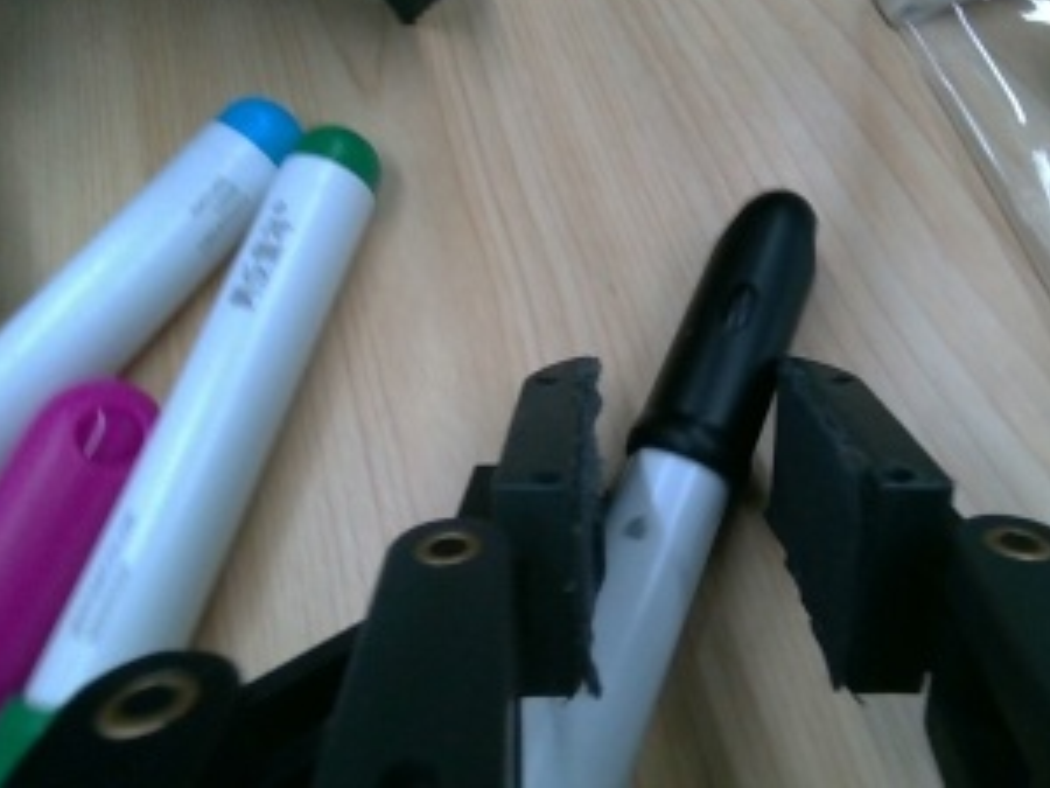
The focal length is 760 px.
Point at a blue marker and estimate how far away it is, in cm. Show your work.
Position in the image: (106, 278)
Endpoints: (26, 303), (99, 373)
Size in pixels = √((99 - 26)² + (373 - 303)²) = 101 px
True size ≈ 1.4 cm
Distance from the camera = focal length · true size / size in pixels = 760 · 1.4 / 101 = 10.5 cm
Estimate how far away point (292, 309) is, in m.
0.108
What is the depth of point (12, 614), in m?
0.091
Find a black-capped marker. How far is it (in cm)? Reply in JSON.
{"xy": [729, 323], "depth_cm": 9.4}
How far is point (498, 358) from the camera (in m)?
0.120
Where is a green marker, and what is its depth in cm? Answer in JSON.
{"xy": [211, 383], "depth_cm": 10.2}
